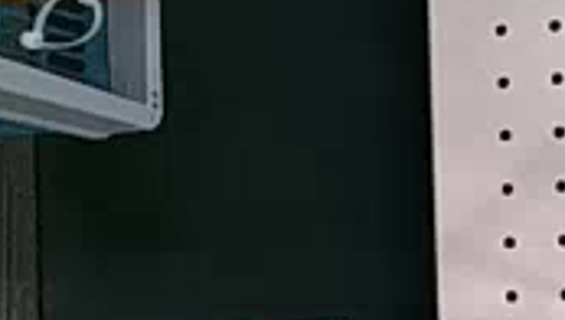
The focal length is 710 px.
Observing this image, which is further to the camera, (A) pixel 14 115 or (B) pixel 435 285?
(B) pixel 435 285

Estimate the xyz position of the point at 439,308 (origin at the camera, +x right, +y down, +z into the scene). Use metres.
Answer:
(0.085, 0.081, 0.371)

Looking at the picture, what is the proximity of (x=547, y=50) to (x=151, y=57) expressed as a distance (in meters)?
0.200

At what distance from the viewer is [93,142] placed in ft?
1.586

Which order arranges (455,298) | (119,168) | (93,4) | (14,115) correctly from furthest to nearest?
(119,168), (455,298), (93,4), (14,115)

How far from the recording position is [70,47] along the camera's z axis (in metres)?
0.344

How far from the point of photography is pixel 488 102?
375 mm

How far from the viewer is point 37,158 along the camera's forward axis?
492 mm

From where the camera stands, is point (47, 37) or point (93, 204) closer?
point (47, 37)

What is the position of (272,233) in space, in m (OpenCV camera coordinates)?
(-0.004, 0.045, 0.433)

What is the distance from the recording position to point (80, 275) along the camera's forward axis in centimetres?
47.3

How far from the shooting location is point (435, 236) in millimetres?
399

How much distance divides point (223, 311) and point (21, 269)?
0.422 ft

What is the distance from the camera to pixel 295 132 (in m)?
0.436

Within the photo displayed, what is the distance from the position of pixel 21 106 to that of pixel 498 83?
0.755 feet

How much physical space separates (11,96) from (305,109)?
7.89 inches

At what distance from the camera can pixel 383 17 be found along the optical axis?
0.426m

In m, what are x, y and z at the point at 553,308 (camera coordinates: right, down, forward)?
(0.142, 0.078, 0.349)

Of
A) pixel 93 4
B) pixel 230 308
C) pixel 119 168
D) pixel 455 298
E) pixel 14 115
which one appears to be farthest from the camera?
pixel 119 168

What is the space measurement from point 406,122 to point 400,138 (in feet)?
0.034

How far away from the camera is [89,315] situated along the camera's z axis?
46.8 cm

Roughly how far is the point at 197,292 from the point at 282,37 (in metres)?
0.163

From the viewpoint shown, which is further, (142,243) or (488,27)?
(142,243)
